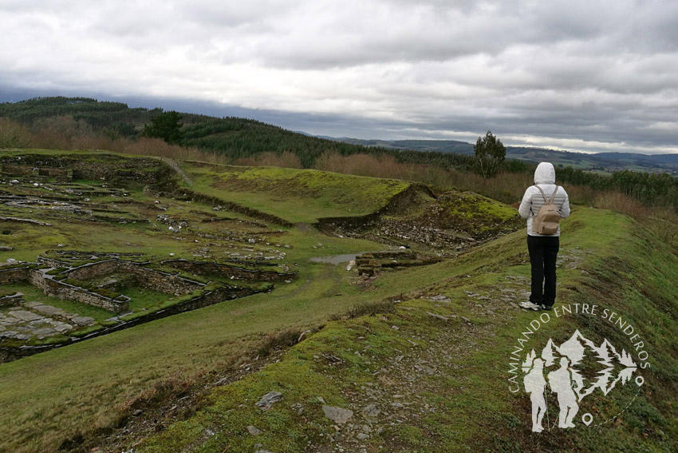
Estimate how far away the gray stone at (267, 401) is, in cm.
531.2
